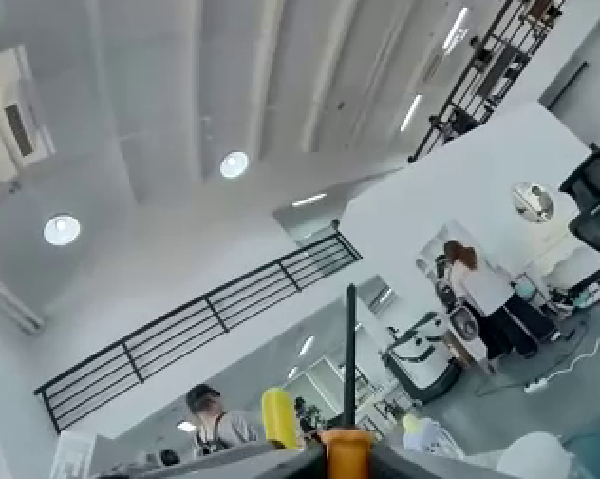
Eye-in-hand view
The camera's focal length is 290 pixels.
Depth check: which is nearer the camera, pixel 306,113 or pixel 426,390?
pixel 426,390
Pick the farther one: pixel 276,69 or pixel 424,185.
pixel 276,69
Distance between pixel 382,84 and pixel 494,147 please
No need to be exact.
4.1 m
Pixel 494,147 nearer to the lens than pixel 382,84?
yes
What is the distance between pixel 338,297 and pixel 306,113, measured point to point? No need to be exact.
4.1 m
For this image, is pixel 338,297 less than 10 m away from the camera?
yes
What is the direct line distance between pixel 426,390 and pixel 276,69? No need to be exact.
6.1 m
